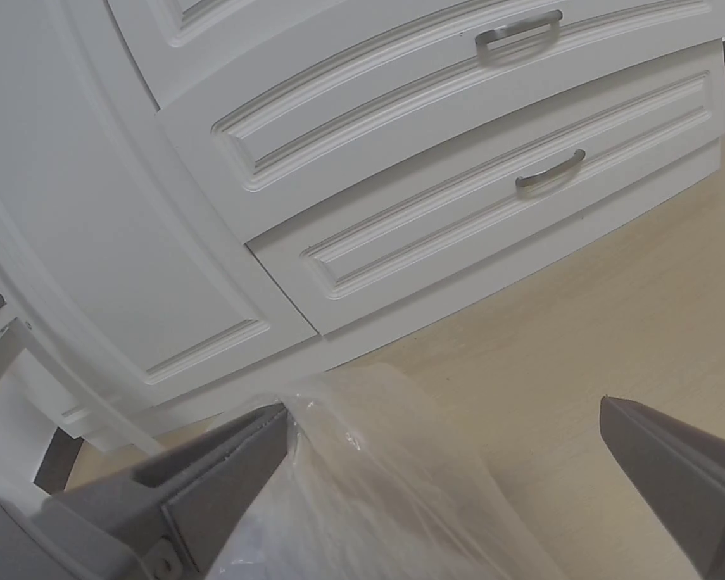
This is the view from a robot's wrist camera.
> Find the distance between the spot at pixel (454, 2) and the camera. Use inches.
Depth: 9.7 inches.
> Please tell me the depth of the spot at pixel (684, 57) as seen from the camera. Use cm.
Roughly 24.8 centimeters.
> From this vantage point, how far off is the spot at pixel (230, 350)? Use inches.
Somewhere near 20.6 inches.
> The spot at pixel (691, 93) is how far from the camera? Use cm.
It's roughly 27.9 centimeters from the lens.
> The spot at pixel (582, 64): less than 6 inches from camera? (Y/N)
N
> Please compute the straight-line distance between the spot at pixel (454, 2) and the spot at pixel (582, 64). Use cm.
They're about 17.2 centimeters apart.
